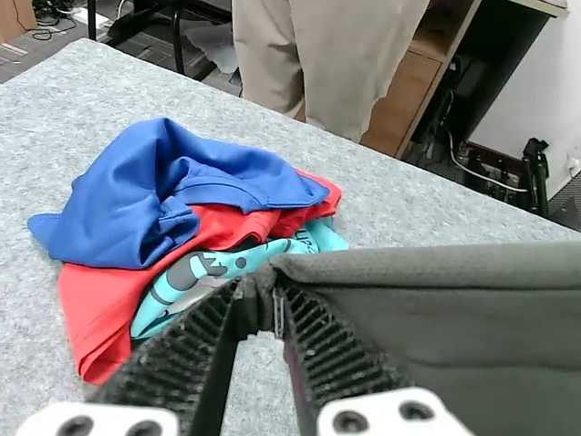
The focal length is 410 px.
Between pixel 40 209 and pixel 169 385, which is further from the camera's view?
pixel 40 209

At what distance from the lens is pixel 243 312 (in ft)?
0.39

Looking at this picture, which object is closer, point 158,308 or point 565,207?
point 158,308

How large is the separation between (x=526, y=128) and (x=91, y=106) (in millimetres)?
1361

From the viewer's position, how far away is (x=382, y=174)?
1.700ft

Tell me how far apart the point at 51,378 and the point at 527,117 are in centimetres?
149.4

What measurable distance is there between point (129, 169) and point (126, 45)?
5.538ft

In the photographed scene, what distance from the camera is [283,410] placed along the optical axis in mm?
334

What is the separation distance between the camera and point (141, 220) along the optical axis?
297 millimetres

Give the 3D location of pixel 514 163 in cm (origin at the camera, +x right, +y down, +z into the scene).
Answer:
(76.8, -18.6, 145.0)

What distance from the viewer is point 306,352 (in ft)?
0.30

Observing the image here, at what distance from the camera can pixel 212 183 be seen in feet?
1.09

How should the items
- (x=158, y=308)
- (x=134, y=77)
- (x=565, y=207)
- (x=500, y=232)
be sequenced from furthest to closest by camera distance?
1. (x=565, y=207)
2. (x=134, y=77)
3. (x=500, y=232)
4. (x=158, y=308)

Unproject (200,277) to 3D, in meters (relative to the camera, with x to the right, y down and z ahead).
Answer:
(-0.065, 0.043, 0.296)

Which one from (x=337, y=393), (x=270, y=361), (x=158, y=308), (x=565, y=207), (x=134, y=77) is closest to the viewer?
(x=337, y=393)

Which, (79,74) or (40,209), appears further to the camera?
(79,74)

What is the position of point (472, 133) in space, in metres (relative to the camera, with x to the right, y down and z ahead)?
(0.659, -0.305, 1.523)

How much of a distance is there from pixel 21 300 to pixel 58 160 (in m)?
0.17

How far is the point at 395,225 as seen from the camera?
1.540 ft

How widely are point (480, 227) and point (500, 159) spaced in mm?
1152

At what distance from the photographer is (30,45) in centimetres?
163.5

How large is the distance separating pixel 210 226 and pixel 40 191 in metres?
0.23

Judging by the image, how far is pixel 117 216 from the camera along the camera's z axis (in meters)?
0.30
